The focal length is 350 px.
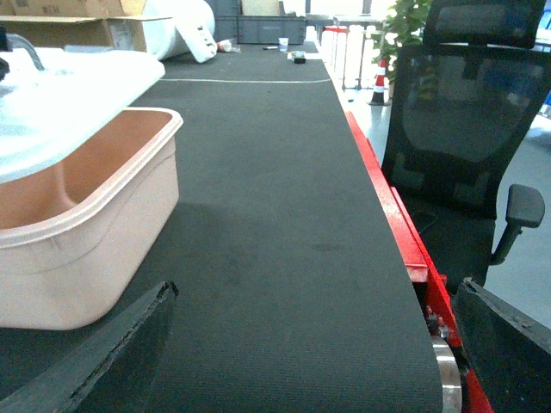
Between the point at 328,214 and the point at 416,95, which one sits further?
the point at 416,95

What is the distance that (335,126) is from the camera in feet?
3.123

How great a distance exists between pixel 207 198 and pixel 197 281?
209mm

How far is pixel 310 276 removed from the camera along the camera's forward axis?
42.3 cm

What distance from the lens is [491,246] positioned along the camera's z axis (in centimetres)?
111.0

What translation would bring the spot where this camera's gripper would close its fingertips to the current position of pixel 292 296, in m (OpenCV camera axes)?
(0.003, 0.071, 0.293)

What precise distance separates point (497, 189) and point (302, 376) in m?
1.152

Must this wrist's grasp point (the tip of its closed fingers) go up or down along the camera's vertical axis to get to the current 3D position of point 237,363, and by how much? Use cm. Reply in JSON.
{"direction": "down", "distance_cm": 11.9}

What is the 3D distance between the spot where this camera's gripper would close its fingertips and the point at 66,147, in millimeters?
253

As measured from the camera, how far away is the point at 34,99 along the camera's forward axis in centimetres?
31.2

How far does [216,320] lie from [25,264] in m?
0.179

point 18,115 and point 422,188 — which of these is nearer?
point 18,115

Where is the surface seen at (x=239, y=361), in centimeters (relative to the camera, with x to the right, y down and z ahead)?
(-4.0, 14.1, 32.9)

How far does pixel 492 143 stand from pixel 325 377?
115.2 cm

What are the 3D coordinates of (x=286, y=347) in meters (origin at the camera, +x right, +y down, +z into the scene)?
(0.005, 0.132, 0.342)

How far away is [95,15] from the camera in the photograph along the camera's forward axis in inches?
43.92

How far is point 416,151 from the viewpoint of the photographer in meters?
1.352

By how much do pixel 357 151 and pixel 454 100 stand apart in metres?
0.652

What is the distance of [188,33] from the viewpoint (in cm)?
184.9

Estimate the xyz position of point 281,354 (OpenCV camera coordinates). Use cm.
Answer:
(0.0, 13.7, 33.5)

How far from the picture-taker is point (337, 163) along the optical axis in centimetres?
72.7

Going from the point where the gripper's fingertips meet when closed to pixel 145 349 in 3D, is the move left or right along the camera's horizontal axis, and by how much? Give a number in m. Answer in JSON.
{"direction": "left", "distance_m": 0.043}

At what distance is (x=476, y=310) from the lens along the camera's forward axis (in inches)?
3.45

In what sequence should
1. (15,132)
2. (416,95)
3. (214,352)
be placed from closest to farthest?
(15,132) → (214,352) → (416,95)

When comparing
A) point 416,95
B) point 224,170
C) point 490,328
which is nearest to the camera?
point 490,328

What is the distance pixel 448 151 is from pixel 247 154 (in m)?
0.857

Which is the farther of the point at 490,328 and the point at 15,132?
the point at 15,132
